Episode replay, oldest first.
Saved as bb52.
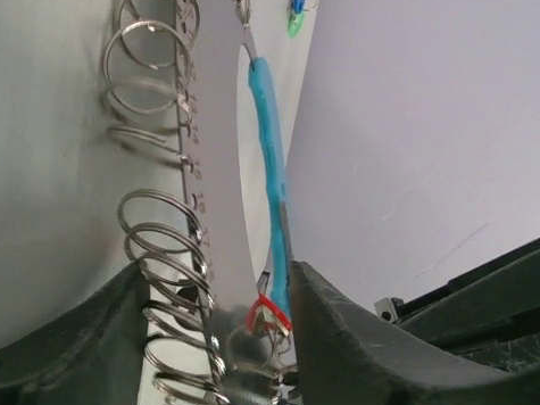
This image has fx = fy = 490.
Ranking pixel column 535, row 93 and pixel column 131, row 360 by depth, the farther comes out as pixel column 535, row 93.
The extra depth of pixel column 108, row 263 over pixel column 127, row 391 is 1.4 inches.
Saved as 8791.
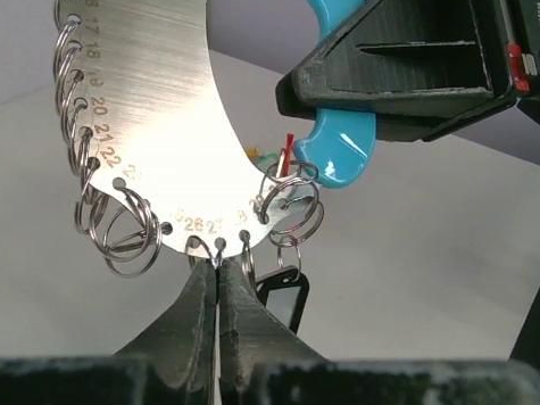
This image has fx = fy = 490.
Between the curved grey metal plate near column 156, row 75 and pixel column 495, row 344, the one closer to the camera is the curved grey metal plate near column 156, row 75.
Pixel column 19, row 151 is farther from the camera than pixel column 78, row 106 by 17.2 inches.
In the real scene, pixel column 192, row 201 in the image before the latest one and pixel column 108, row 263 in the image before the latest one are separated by 1.4 inches, point to point.
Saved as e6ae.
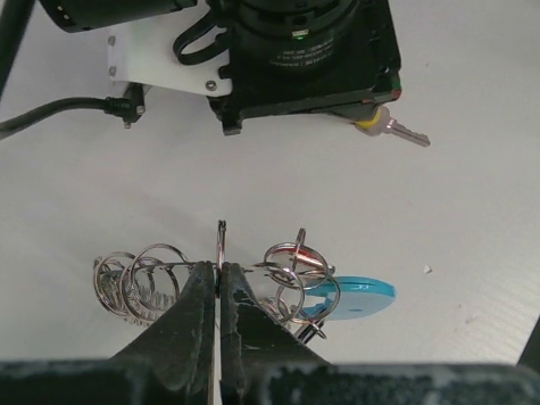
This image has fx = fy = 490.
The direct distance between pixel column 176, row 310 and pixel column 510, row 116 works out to 13.0 inches.
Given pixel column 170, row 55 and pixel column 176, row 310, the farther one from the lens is pixel column 170, row 55.
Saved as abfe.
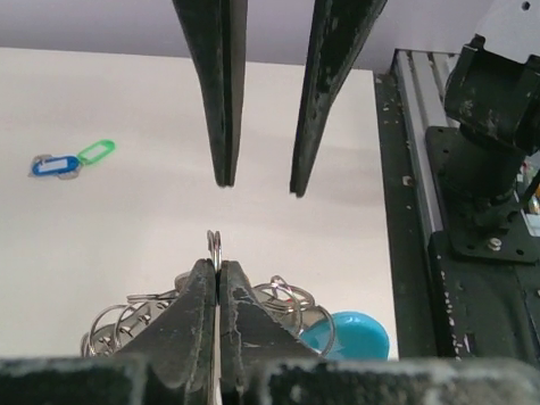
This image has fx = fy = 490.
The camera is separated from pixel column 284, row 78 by 26.6 inches.
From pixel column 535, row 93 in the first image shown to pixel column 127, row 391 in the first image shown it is 28.9 inches.
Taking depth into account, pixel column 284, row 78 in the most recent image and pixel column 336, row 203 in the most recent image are 10.1 inches apart.
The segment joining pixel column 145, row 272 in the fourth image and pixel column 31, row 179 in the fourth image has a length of 7.4 inches.
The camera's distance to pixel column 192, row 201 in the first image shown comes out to 5.3 inches.
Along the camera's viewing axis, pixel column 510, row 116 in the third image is 14.3 inches out.
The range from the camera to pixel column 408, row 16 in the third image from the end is 8.2 inches.
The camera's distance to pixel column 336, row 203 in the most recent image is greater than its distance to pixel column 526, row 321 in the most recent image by 4.0 inches.
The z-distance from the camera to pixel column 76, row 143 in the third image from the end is 5.7 inches.
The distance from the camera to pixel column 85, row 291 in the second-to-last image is 12.4 inches.
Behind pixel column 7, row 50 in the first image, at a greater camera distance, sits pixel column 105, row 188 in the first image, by 2.0 inches.
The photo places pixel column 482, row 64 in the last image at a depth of 15.8 inches.
